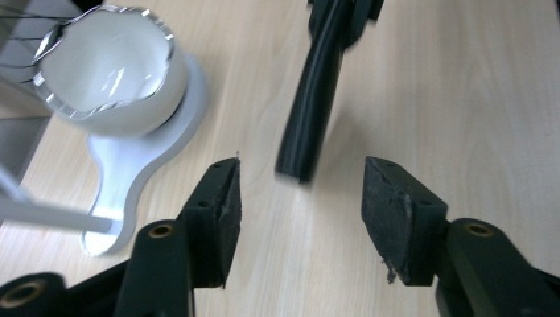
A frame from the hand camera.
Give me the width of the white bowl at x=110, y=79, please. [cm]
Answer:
12.3
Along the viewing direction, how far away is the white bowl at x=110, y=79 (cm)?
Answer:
31.7
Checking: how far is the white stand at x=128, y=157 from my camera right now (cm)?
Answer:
31.5
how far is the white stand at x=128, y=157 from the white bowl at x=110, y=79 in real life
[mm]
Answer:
90
